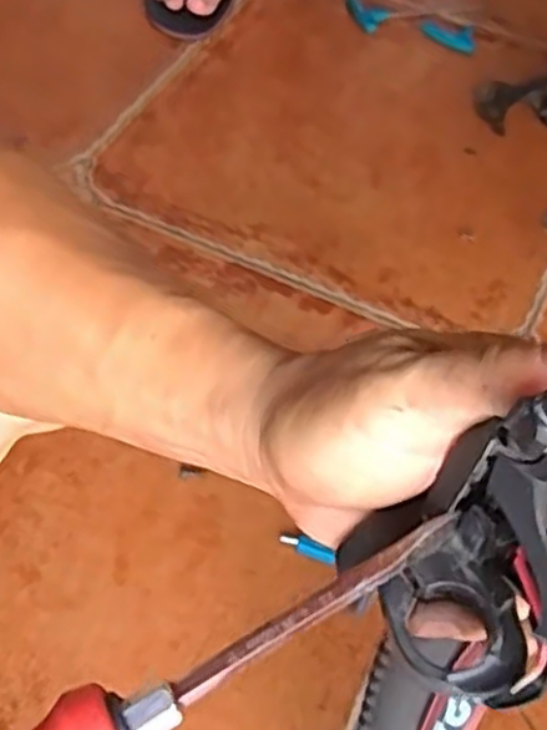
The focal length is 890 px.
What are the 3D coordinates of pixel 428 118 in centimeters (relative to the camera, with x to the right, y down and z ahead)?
(17.3, -27.6, 99.2)

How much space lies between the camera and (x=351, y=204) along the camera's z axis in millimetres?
929

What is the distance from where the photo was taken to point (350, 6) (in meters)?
1.090

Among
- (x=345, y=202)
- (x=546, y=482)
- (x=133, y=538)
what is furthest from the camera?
(x=345, y=202)

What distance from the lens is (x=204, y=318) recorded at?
0.293 meters

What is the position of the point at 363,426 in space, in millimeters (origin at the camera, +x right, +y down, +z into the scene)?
(23, 16, 229)

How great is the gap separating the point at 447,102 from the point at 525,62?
14.1cm

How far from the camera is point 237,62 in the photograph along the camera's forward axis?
1.046 meters

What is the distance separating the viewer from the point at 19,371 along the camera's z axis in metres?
0.320

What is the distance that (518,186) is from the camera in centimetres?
94.3

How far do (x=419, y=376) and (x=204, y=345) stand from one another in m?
0.086

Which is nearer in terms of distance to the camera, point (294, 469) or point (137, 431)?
point (294, 469)

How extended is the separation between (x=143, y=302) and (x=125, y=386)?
0.029m

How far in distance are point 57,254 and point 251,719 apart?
426 mm

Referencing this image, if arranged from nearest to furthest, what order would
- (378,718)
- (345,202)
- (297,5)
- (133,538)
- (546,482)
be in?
(546,482)
(378,718)
(133,538)
(345,202)
(297,5)

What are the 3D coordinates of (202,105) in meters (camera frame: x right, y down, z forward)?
(-0.079, -0.289, 0.994)

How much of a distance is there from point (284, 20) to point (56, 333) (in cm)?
88.5

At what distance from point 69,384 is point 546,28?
0.984 metres

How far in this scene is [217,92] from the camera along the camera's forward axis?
3.338ft

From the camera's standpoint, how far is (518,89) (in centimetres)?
99.4

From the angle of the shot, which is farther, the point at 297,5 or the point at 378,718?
the point at 297,5

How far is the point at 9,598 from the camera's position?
0.681 metres

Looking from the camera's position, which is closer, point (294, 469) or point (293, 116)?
point (294, 469)
